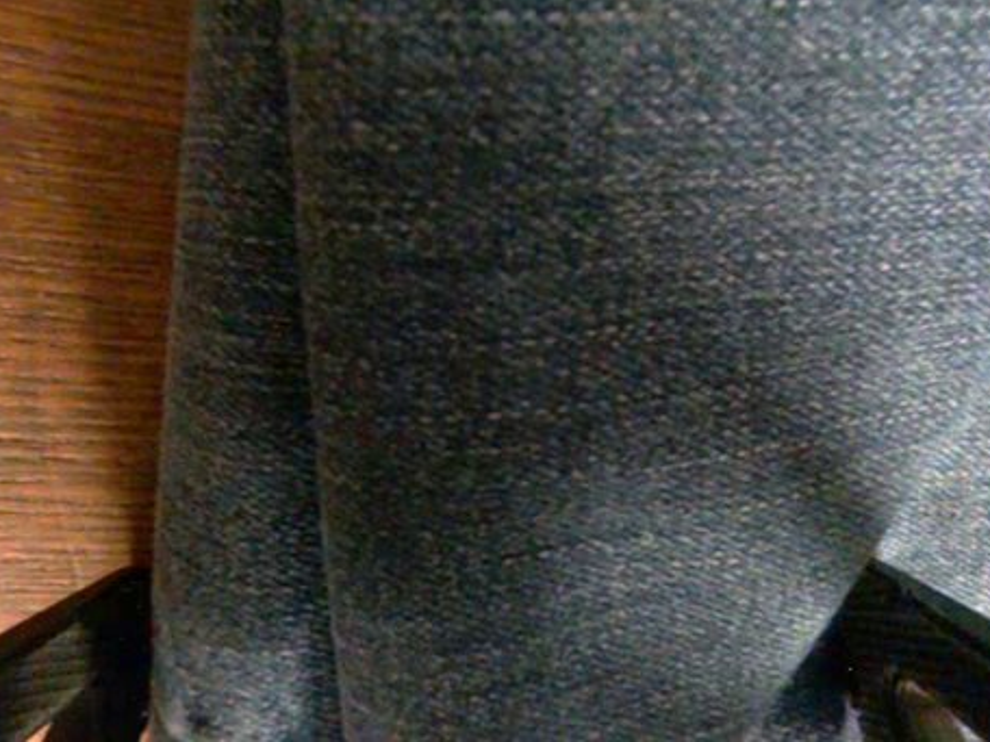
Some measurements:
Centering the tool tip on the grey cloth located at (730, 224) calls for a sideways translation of 1 in right.
